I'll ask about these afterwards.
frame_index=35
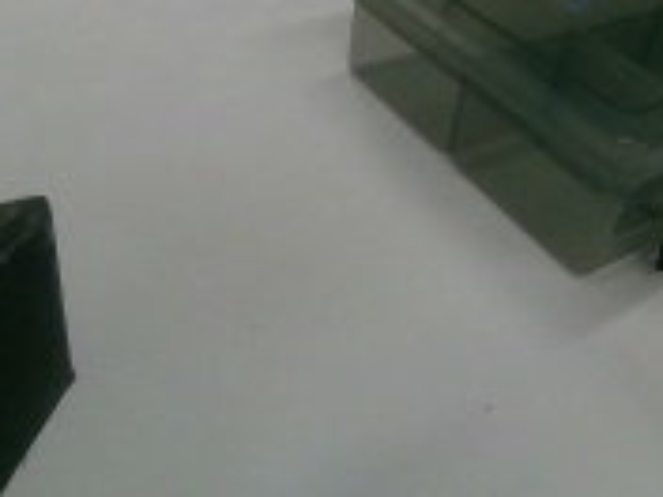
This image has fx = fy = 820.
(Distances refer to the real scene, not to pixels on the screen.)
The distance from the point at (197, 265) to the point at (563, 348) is 10.1 cm.
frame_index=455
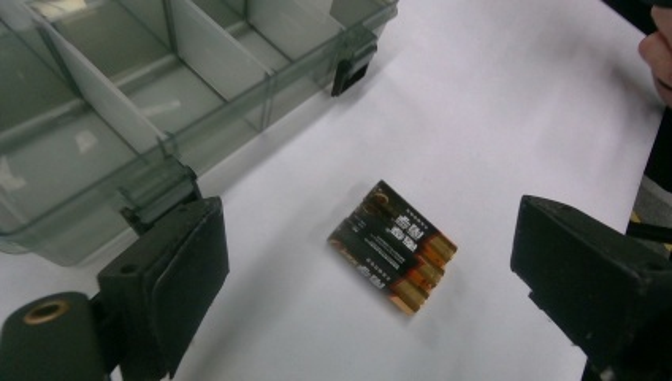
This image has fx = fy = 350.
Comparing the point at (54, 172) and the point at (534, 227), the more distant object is the point at (54, 172).
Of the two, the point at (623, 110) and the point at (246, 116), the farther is the point at (623, 110).
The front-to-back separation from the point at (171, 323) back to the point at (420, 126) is 14.1 cm.
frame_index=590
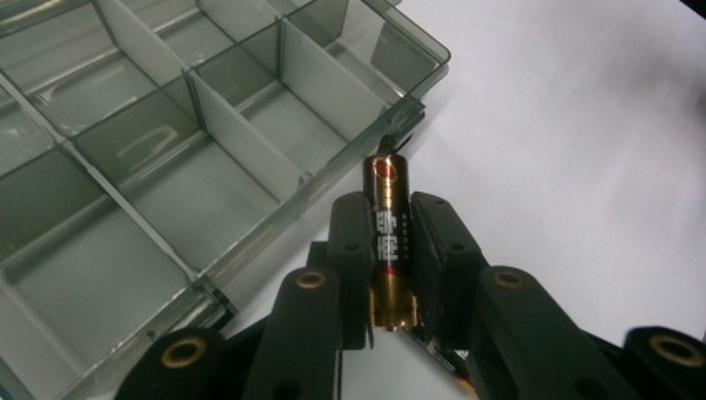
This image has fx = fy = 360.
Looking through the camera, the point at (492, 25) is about 25.1 cm away.
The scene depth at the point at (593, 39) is 27.3 cm.
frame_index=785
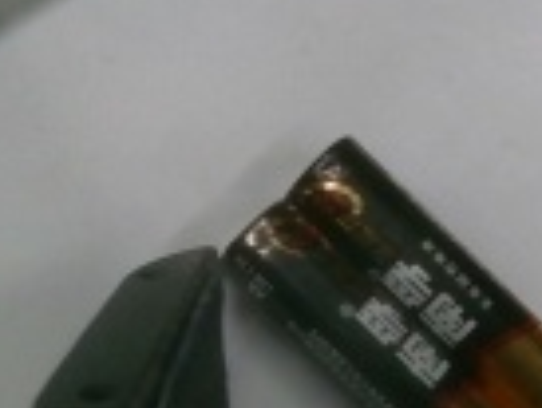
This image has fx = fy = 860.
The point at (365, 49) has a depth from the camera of 14.6 cm.
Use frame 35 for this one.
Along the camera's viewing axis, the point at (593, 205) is 22.1 cm out.
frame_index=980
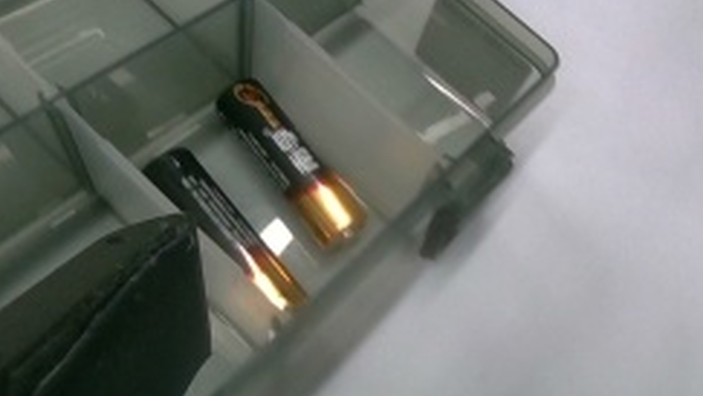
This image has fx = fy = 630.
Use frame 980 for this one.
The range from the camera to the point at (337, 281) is 12.4 cm.
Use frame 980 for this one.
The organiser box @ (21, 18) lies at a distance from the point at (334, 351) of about 12.3 cm.
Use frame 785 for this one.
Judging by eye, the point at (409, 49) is 14.8 cm from the camera.
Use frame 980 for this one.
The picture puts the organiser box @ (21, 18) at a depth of 18.3 cm.
